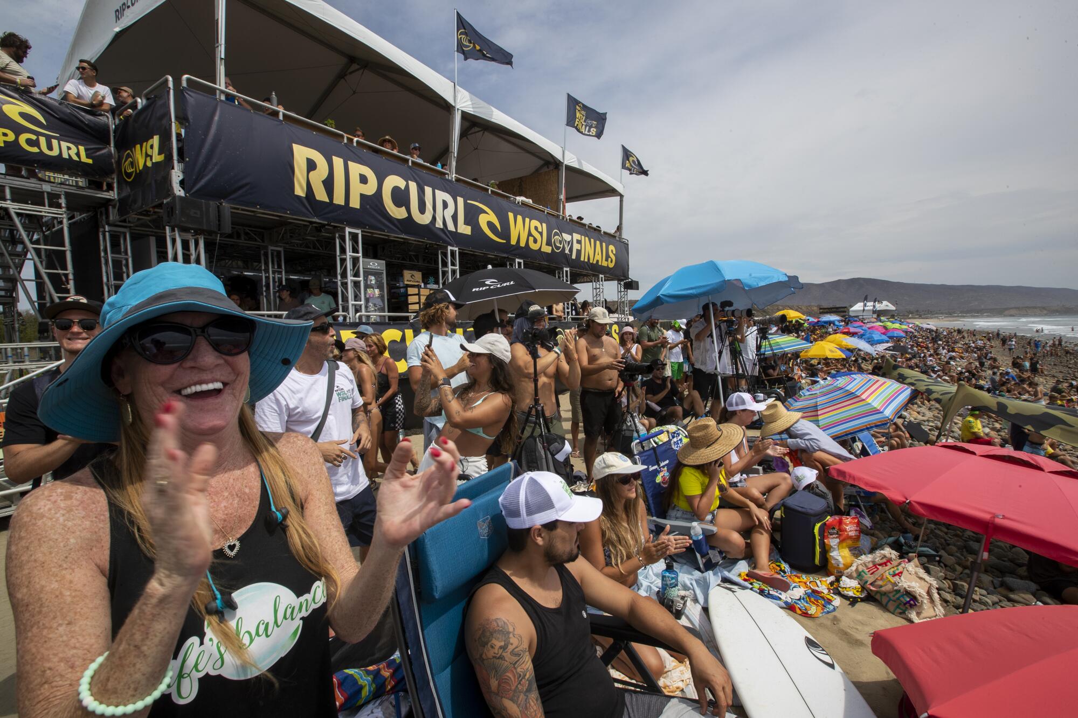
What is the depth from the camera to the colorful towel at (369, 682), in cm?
208.8
